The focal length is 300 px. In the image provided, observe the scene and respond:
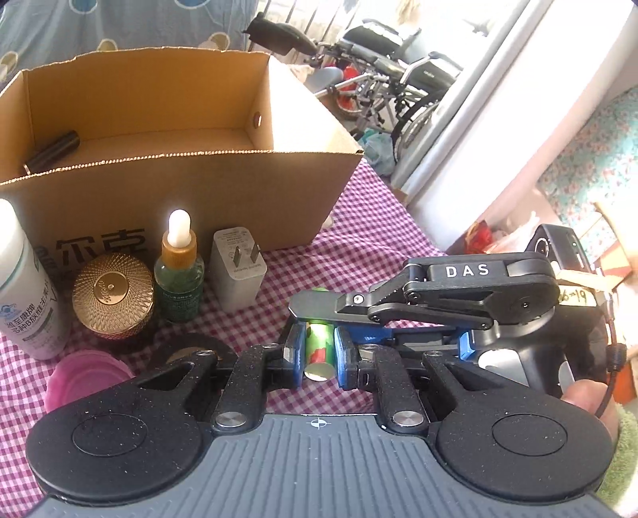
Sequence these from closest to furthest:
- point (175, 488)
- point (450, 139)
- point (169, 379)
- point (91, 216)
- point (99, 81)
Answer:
point (175, 488), point (169, 379), point (91, 216), point (99, 81), point (450, 139)

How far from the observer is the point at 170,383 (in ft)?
0.256

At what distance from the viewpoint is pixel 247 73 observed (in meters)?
0.289

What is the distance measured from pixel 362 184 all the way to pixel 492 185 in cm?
83.5

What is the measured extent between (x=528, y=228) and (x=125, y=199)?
4.155 ft

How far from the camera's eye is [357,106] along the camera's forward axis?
1.569 m

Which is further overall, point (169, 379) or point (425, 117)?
point (425, 117)

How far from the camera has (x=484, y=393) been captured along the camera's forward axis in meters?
0.065

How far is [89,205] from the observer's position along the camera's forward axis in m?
0.124

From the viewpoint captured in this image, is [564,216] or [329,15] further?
[329,15]

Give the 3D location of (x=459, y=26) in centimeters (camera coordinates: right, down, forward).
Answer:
(71.6, -121.3, 105.1)

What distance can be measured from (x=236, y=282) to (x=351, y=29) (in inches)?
58.77

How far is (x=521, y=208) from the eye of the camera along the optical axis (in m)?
1.237

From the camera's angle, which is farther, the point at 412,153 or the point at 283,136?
the point at 412,153

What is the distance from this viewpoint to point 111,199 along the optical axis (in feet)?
0.427

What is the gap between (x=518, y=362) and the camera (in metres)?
0.130

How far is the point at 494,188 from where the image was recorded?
0.949 m

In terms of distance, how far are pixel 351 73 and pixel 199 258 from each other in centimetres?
155.1

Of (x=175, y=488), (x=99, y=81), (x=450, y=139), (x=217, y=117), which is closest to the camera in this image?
(x=175, y=488)

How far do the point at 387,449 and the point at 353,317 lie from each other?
99 millimetres

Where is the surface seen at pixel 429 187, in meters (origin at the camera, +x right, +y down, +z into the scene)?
(0.454, -0.315, 1.159)

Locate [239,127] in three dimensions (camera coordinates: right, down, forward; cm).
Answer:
(-10.4, -17.6, 35.1)

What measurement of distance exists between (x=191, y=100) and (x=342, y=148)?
20.4cm
